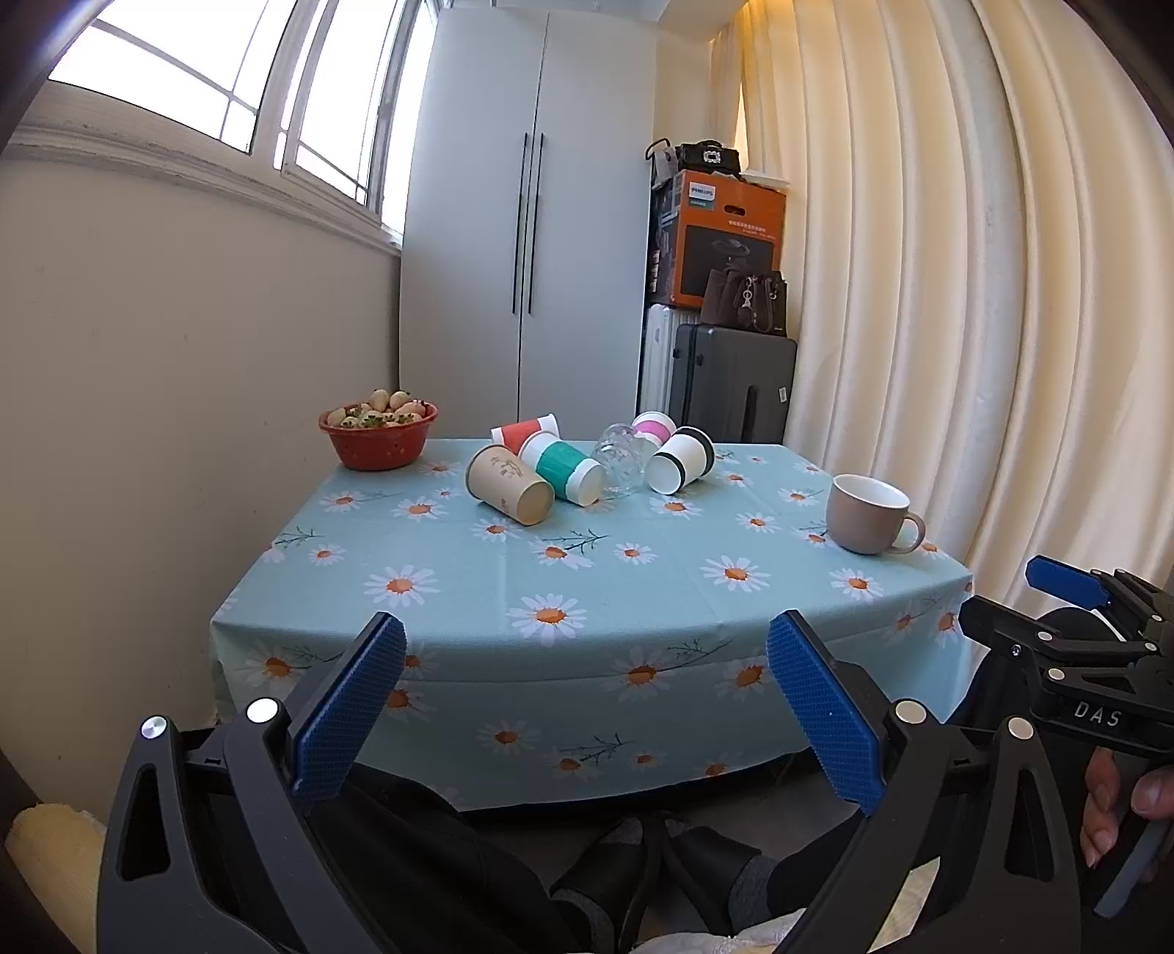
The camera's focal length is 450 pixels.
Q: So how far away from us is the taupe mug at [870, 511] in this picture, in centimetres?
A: about 42.2 cm
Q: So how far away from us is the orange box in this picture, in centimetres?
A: about 141.7 cm
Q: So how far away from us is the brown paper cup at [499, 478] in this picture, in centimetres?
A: about 48.0 cm
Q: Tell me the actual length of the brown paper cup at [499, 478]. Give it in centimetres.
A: about 10.6 cm
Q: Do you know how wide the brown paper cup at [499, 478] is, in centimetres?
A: about 5.8 cm
